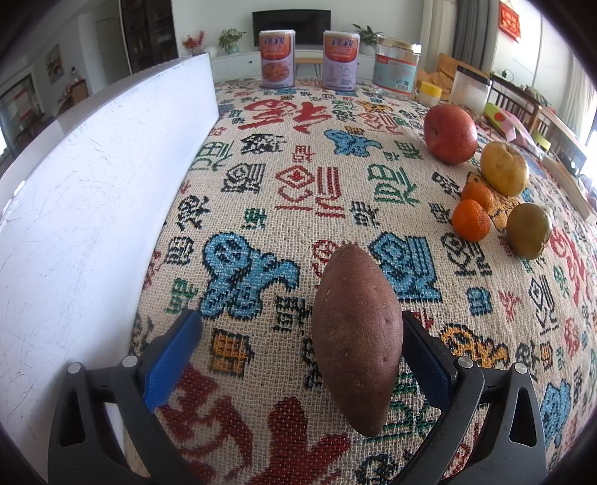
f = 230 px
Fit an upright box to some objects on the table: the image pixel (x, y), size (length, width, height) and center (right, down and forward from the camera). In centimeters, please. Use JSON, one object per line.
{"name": "brown sweet potato", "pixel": [357, 324], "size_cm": [8.0, 3.4, 3.8], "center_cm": [2.2, 4.1, 8.8]}

